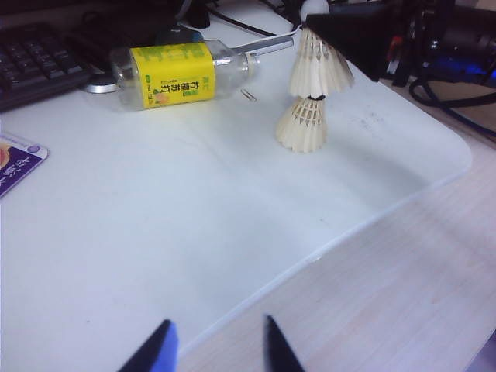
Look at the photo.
- Scanning the gripper right-to-left across the camera view, does it line up with the purple card at <21, 155> after or before crossing where it is now?
- After
- Is the black keyboard at <39, 67>'s pixel x-coordinate greater than half the image width?
- No
- Would a small leftward shift of the gripper, as seen by the wrist camera, take it toward or away from the shuttlecock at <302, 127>?
- Away from
- If the black keyboard at <39, 67> must end up exactly halfway across the photo, which way does it travel, right or left?
- Right
- If you're looking at the purple card at <21, 155> in the image and want to look at the shuttlecock next, which way do you shift your gaze, right or left?
- Right
